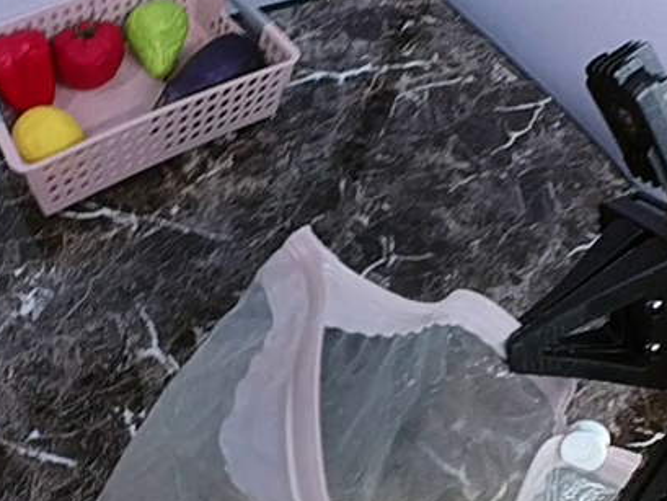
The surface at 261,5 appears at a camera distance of 0.719 metres.
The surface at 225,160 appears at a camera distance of 0.552 metres.
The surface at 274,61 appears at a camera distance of 0.560 metres.
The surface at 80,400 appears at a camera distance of 0.399 metres.
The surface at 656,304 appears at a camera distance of 0.198 metres.
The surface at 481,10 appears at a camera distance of 0.845 metres.
